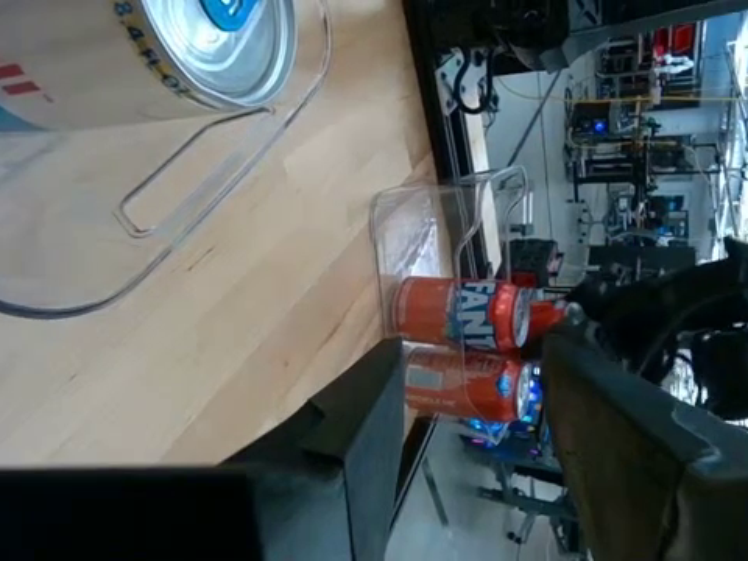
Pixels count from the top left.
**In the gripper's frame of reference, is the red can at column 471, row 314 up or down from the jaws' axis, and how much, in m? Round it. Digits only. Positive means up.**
-0.13

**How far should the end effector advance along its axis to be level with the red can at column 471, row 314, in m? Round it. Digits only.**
0.32

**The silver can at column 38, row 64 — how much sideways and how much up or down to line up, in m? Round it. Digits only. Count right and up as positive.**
(-0.10, +0.06)

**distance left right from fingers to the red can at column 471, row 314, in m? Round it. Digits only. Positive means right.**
+0.04

